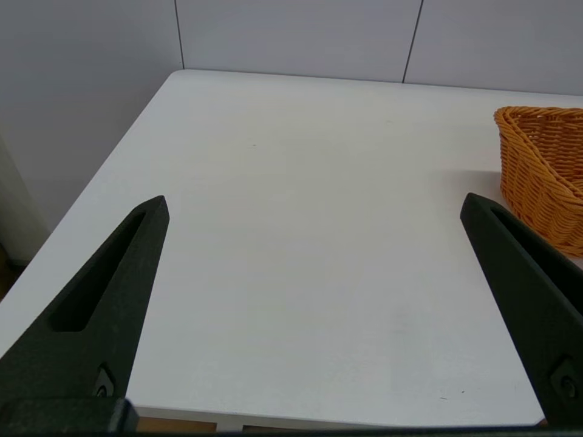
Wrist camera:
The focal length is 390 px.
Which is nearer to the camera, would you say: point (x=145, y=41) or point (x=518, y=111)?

point (x=518, y=111)

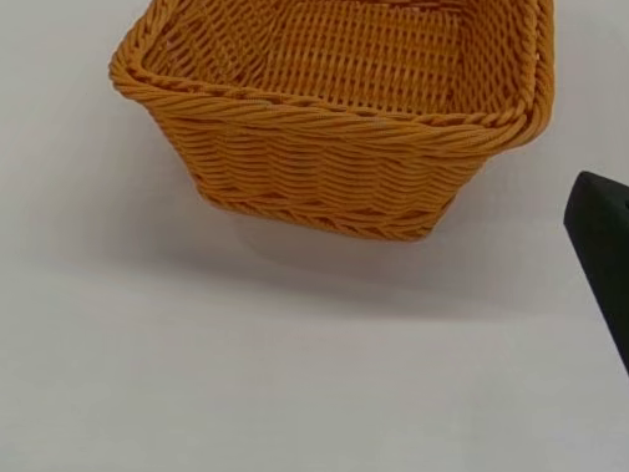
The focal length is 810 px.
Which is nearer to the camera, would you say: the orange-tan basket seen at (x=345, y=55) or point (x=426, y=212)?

point (x=426, y=212)

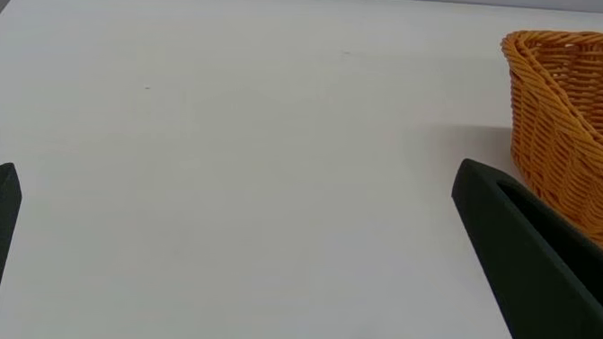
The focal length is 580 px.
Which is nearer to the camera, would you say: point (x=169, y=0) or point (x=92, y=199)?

point (x=92, y=199)

